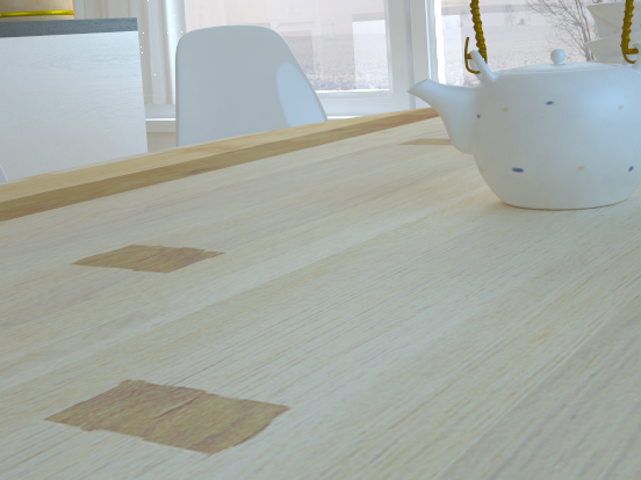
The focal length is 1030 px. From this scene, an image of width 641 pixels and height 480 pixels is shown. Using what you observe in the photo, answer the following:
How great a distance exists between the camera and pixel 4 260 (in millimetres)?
753

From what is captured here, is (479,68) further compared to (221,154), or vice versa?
(221,154)

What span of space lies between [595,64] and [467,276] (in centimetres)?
27

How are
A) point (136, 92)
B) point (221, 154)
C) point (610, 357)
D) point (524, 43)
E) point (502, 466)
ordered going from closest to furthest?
point (502, 466)
point (610, 357)
point (221, 154)
point (136, 92)
point (524, 43)

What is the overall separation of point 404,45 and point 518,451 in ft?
11.4

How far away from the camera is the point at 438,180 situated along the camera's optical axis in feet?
3.23

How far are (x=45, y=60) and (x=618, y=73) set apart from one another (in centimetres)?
218

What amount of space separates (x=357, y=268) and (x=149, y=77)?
3.67m

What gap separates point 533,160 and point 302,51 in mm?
3322

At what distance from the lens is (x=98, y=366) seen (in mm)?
494

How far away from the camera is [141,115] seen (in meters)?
3.02

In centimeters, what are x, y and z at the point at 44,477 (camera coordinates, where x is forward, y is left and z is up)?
(38, 10, -8)

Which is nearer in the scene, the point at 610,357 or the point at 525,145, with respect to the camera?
the point at 610,357

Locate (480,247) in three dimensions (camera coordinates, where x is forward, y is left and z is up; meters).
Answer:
(0.69, -0.11, 0.00)

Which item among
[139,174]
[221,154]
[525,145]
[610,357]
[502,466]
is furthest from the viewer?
[221,154]

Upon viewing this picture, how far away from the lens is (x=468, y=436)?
38 centimetres

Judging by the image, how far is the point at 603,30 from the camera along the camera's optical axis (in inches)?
40.8

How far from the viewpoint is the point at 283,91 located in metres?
2.18

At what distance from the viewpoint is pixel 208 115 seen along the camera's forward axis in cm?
207

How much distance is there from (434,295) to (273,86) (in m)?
1.64

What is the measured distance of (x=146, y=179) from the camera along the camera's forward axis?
1133mm

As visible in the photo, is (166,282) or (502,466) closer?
(502,466)

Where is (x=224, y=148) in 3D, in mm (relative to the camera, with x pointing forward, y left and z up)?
(1382, 129, 123)
